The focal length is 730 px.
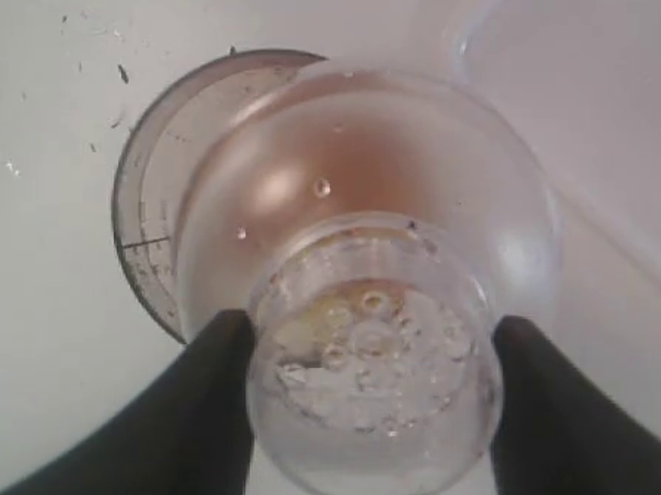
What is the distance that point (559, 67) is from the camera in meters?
0.32

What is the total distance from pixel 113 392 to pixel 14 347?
50 mm

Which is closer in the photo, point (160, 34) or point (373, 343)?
point (373, 343)

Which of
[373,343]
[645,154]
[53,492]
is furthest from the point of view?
[645,154]

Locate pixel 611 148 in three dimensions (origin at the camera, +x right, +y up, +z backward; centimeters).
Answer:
(12.6, 4.4, -32.0)

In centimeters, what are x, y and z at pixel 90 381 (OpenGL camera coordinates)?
(-10.9, -6.1, -34.7)

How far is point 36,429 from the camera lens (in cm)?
35.0

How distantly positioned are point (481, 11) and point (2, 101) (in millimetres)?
226

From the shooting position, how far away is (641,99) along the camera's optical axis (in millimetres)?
318

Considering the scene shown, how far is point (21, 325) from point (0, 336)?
1.1 centimetres

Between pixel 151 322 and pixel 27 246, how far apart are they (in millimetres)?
68

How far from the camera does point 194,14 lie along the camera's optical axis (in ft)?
1.10

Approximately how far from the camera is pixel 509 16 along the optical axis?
1.055 feet

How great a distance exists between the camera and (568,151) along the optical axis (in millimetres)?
322

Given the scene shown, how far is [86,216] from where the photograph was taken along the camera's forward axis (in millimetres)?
344

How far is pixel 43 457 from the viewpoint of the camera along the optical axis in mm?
351

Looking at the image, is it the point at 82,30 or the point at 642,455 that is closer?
the point at 642,455

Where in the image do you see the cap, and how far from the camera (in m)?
(376, 315), 0.107 m
